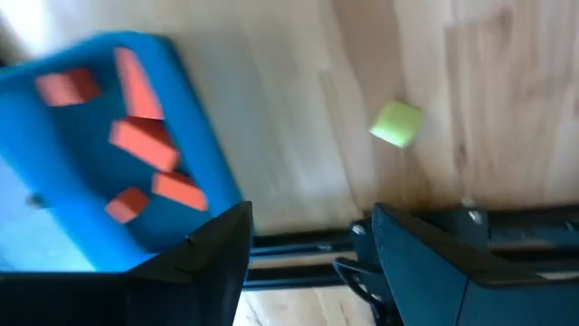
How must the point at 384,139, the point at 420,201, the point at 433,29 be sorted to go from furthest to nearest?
1. the point at 420,201
2. the point at 384,139
3. the point at 433,29

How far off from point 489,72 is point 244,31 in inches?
7.89

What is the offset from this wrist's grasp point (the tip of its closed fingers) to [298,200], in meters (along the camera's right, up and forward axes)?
(-0.002, -0.019, 0.213)

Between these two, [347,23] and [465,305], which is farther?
[347,23]

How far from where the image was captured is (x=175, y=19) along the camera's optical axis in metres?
0.252

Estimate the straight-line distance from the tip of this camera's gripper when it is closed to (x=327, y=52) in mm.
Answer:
176

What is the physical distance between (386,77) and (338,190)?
4.80 inches

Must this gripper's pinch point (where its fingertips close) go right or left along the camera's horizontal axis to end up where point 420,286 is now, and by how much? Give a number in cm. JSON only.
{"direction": "right", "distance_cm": 2.3}

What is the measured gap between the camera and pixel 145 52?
213 millimetres

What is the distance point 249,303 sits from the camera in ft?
1.415

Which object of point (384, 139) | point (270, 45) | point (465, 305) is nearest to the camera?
point (465, 305)

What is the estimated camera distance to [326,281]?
1.137 ft

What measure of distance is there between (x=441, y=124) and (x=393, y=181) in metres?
0.069

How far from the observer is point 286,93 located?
0.875 feet

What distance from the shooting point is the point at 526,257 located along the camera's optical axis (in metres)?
0.277

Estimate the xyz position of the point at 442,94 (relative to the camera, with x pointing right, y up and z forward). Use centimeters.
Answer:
(12.6, 5.9, 24.2)

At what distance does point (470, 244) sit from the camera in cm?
27.3

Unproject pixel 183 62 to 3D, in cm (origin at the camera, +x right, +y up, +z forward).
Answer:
(-9.9, 9.4, 26.7)

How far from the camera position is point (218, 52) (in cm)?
26.0

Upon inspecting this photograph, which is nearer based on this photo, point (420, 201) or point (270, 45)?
point (270, 45)

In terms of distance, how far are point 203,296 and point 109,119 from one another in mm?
319

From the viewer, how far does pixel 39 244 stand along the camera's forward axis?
45.3 cm

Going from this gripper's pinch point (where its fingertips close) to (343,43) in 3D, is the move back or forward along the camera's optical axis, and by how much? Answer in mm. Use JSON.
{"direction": "forward", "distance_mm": 127}

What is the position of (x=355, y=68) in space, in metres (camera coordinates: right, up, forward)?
(0.054, 0.082, 0.245)

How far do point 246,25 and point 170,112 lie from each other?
0.315 feet

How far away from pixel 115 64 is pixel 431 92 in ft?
0.958

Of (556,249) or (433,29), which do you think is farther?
(556,249)
